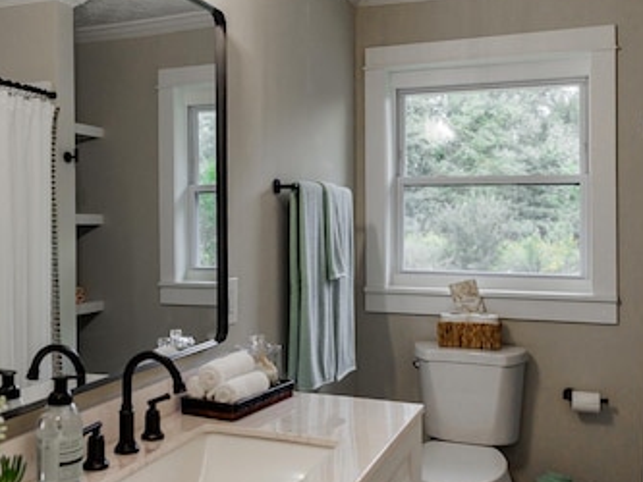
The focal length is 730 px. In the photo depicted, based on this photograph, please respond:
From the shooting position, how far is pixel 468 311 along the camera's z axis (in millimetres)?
3177

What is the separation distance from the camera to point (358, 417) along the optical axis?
1.71 meters

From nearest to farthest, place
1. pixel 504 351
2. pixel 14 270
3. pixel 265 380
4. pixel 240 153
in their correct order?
pixel 14 270, pixel 265 380, pixel 240 153, pixel 504 351

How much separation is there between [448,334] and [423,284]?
330 mm

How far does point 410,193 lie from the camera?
3.44m

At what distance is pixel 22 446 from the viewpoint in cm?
127

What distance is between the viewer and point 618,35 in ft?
10.0

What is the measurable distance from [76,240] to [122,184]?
0.21 metres

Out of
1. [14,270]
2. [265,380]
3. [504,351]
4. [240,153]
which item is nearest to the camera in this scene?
[14,270]

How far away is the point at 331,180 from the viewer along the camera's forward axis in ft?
9.88

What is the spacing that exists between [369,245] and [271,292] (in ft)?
3.48

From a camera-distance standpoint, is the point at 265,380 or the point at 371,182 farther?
the point at 371,182

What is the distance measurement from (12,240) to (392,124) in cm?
235

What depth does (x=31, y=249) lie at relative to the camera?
1353 mm

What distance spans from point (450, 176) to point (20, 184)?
7.78 feet

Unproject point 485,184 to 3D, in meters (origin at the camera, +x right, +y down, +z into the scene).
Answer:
(0.73, -0.26, 3.33)

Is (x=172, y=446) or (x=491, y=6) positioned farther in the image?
(x=491, y=6)

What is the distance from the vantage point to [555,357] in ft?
10.4

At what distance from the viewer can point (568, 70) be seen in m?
3.21

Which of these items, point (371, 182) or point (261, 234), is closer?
point (261, 234)

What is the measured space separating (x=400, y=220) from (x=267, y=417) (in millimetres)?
1853

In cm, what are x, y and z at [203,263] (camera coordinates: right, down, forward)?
(-32, 6, 193)

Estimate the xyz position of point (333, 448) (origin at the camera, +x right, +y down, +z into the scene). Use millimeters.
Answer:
(21, 421, 1493)
